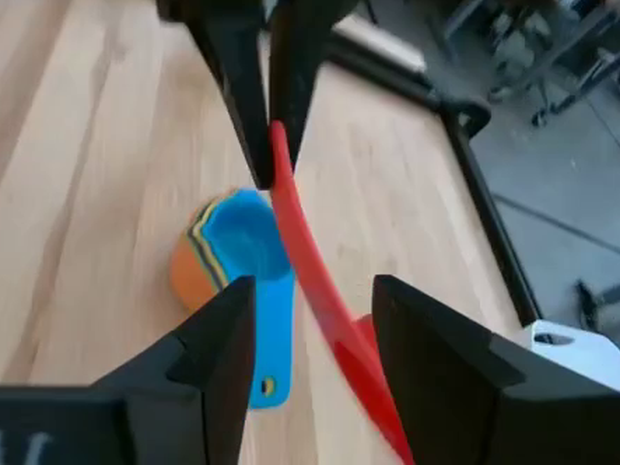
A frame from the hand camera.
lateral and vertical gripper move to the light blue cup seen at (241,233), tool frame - 1 inch to the left, 3 inches down
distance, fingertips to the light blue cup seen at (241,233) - 8 inches
